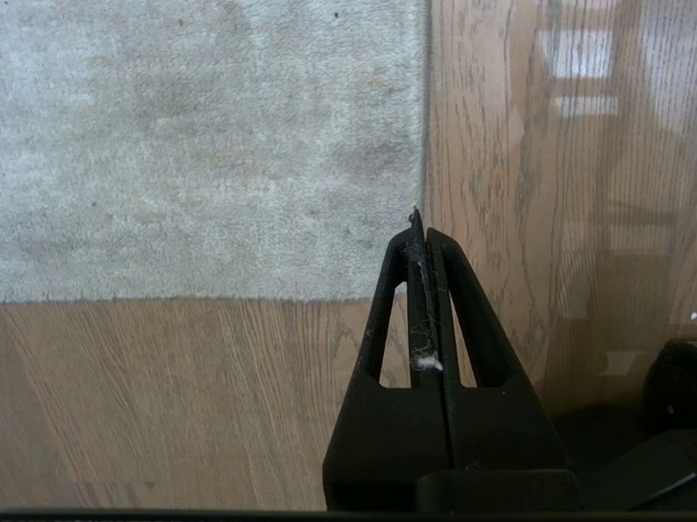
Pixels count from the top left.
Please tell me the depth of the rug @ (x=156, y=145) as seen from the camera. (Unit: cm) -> 47.2 cm
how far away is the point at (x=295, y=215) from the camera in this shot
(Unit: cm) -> 47.6 cm
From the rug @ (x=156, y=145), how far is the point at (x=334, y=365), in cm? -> 30.3 cm
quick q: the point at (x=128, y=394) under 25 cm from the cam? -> no
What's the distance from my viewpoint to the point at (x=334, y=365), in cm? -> 56.0 cm
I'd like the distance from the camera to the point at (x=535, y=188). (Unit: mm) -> 464 mm
